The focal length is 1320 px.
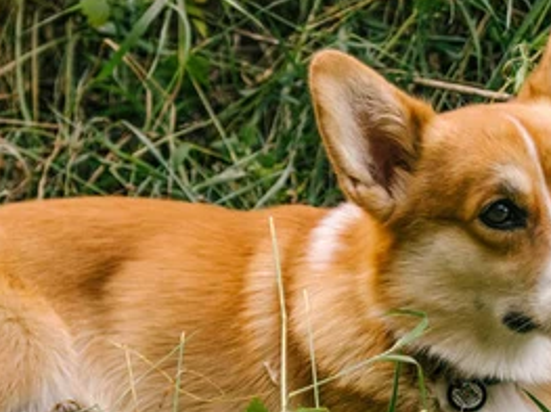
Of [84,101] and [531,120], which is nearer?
[531,120]

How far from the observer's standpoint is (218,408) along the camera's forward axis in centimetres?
320

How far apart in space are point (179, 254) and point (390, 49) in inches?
40.7

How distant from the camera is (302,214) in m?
3.34

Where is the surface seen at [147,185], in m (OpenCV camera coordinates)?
(-0.38, -0.06, 3.96)

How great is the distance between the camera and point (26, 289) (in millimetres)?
3316

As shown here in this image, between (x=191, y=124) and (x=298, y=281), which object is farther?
(x=191, y=124)

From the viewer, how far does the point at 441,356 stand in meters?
2.87

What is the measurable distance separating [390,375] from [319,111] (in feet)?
2.00

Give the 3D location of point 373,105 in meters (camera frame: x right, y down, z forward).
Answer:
(0.21, -0.22, 2.86)

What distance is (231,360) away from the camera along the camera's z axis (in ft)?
10.5

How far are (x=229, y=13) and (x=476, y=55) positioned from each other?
79cm

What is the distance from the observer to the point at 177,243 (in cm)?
333

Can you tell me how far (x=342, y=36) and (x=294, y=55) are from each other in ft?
0.50

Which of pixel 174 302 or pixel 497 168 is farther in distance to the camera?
pixel 174 302

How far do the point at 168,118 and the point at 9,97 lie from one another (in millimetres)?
515

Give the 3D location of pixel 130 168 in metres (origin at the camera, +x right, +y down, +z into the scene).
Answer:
(-0.43, -0.11, 3.94)

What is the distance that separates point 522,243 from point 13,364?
1288 millimetres

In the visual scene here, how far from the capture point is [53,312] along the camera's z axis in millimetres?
3338

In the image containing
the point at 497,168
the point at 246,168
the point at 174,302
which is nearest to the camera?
the point at 497,168

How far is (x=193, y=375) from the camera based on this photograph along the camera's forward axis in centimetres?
324

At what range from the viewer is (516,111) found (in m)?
2.94

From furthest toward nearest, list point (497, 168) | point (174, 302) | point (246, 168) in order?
1. point (246, 168)
2. point (174, 302)
3. point (497, 168)
